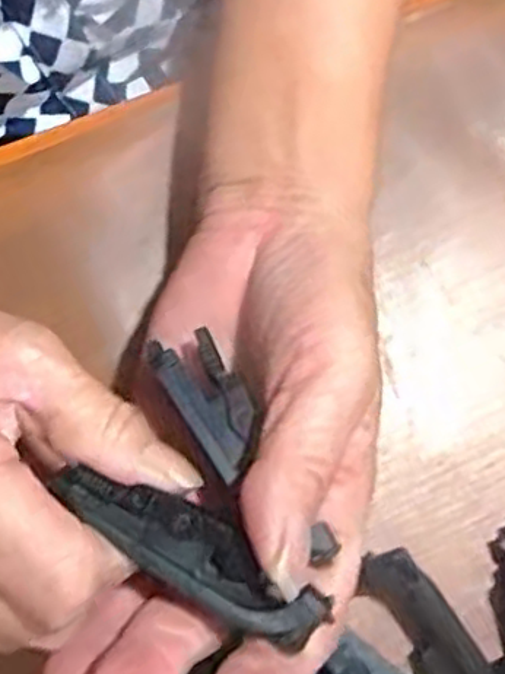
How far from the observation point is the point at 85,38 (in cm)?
30.5

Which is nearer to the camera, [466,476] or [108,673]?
[108,673]

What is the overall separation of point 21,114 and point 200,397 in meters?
0.156

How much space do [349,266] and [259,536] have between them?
0.265ft

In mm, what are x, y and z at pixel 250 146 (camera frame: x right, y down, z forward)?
(-1, -63, 275)

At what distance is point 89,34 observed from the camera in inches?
11.95

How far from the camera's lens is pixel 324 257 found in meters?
0.245

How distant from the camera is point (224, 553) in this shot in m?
0.220

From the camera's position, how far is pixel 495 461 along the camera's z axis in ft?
1.043

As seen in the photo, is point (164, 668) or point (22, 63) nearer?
point (164, 668)

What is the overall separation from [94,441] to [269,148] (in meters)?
0.111

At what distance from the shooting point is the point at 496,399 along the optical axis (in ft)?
1.060

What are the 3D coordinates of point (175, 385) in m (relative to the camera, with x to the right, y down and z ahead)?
(-0.022, 0.013, 0.242)

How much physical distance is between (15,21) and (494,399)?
0.222 meters

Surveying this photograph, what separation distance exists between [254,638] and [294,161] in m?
0.138

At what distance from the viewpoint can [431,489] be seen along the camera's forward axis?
0.314 metres

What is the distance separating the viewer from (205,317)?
0.259 meters

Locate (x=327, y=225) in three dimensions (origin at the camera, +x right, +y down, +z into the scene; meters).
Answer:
(0.023, -0.035, 0.259)

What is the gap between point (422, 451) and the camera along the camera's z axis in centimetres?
31.6

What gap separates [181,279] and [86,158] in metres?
0.097

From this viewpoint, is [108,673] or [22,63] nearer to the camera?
[108,673]
